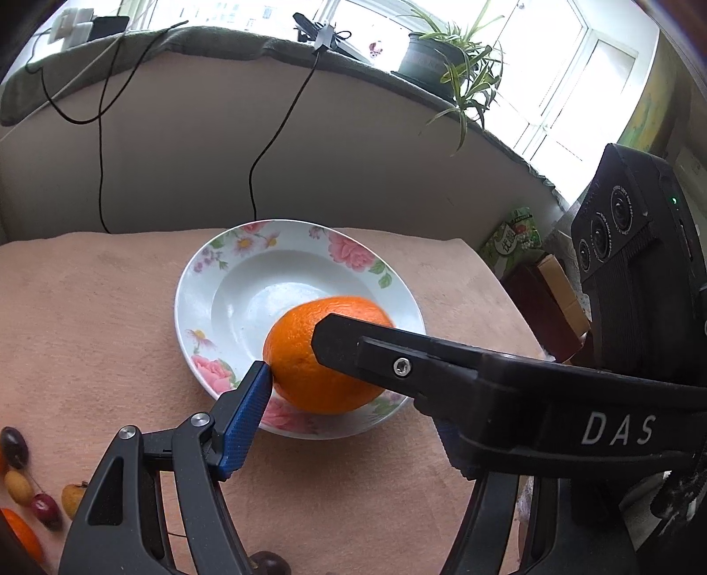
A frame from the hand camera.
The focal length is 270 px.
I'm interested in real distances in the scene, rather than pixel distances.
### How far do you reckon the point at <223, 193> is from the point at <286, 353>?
32.4 centimeters

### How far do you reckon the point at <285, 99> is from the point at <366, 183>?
20.6 centimeters

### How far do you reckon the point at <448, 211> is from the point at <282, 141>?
41.8 centimeters

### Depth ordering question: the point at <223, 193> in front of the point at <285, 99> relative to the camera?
no

